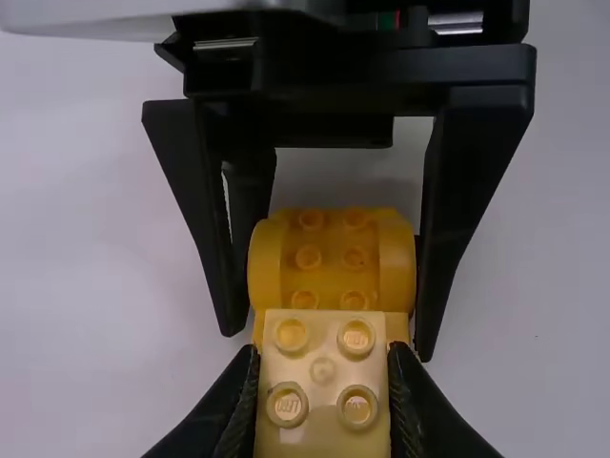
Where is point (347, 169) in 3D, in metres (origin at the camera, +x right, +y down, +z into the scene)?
(0.016, -0.030, 0.179)

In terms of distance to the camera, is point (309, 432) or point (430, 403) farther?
point (309, 432)

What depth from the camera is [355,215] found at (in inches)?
4.94

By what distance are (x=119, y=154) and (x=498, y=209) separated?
0.192 meters

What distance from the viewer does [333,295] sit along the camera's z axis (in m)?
0.116

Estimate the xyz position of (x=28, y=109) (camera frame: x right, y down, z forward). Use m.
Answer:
(-0.178, -0.077, 0.230)

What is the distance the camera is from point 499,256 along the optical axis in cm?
14.8

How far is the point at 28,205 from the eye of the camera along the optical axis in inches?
7.42

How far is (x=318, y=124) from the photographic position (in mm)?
134

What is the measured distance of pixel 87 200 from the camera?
186 millimetres

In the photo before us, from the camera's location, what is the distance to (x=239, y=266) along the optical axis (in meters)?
0.131

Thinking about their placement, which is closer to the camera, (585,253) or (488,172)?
(488,172)

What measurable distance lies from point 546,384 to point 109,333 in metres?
0.163

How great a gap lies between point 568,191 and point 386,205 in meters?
0.079

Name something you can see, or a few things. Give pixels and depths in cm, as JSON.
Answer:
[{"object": "pale yellow block", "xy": [323, 383], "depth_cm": 8.8}]

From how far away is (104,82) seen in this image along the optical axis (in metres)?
0.236

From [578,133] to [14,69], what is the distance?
1.140 feet

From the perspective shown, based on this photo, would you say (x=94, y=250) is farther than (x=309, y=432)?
Yes
